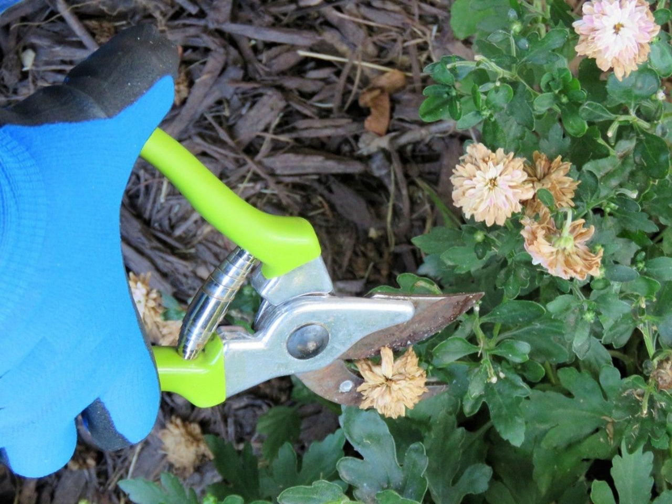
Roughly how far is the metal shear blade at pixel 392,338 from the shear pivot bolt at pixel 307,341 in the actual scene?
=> 3.7cm
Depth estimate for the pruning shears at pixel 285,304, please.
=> 40.2cm
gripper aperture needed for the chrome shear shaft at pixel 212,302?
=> 1.3cm
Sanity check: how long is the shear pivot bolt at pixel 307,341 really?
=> 1.8cm
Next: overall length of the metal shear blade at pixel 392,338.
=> 7.9cm
